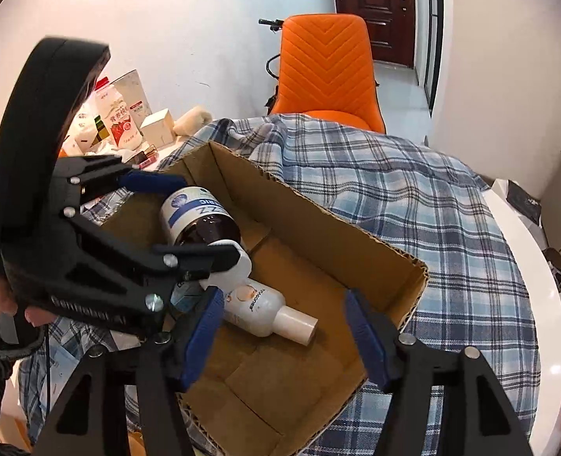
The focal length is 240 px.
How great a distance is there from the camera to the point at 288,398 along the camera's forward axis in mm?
147

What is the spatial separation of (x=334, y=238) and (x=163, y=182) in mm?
140

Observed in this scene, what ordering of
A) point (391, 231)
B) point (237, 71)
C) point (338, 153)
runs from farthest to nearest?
point (237, 71) > point (338, 153) > point (391, 231)

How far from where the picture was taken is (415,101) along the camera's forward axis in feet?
6.539

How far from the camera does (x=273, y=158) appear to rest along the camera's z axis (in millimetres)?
267

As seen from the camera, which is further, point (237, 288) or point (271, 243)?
point (271, 243)

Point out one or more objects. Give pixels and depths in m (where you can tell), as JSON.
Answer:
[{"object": "blue plaid cloth", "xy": [420, 186], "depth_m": 0.251}, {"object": "orange chair", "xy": [326, 69], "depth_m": 0.828}, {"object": "round white table", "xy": [533, 249]}, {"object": "white bottle", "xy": [263, 308], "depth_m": 0.165}, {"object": "box", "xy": [361, 249], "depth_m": 0.139}, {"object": "milk bottle", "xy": [117, 118], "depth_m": 0.389}]

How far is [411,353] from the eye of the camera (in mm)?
63

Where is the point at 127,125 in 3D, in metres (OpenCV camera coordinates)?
(-0.339, -0.227, 0.419)

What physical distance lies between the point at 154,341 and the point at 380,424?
0.568ft

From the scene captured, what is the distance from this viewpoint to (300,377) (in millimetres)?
156

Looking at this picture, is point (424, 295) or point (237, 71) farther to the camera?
point (237, 71)

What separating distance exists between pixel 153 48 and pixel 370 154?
43.26 inches

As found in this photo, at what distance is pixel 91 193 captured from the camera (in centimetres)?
12.2

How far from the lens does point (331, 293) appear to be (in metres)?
0.194

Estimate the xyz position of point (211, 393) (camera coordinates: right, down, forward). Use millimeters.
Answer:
(-56, 133, 153)

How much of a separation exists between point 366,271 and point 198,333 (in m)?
0.115

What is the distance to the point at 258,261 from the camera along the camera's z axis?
22.4cm
